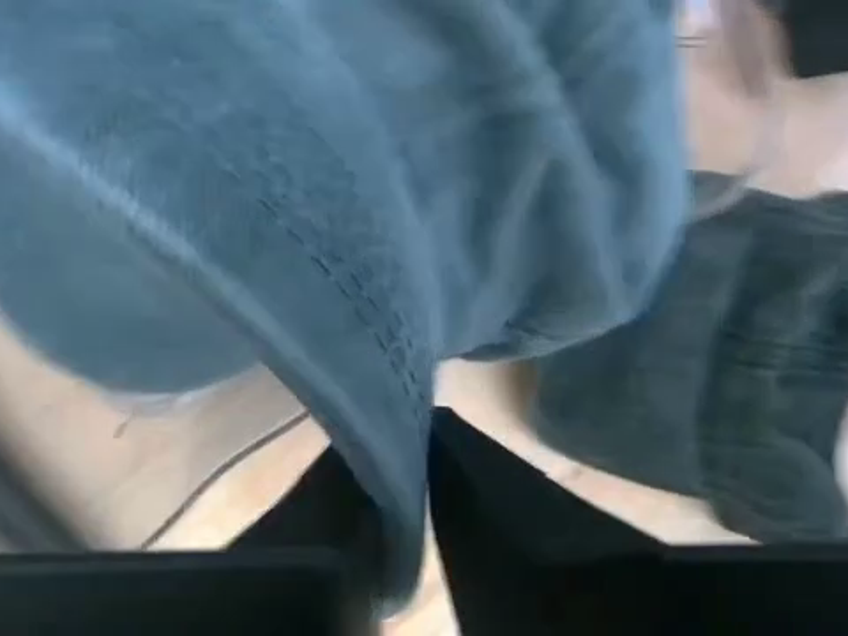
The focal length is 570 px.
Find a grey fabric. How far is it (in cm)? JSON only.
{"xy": [695, 403], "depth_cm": 24.6}
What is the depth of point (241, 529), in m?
0.259
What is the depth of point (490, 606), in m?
0.069
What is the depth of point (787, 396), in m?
0.253
